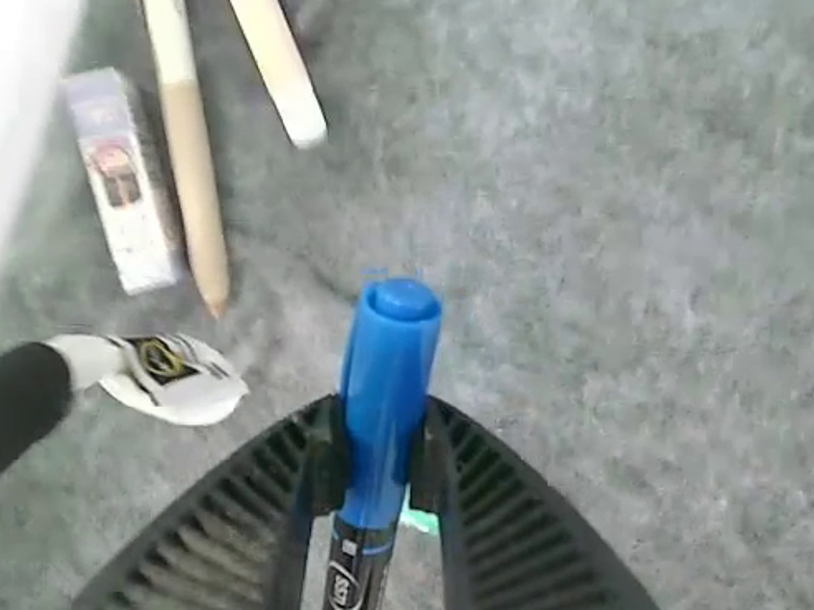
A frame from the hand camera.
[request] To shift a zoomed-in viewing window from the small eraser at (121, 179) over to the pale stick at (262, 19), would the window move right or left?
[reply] Right.
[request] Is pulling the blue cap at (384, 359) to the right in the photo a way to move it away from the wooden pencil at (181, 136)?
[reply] Yes.
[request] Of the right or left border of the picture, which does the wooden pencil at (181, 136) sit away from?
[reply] Right.
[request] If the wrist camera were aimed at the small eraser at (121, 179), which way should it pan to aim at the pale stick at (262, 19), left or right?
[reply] Right.
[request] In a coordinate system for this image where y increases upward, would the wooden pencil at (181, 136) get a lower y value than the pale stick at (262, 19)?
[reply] Yes.
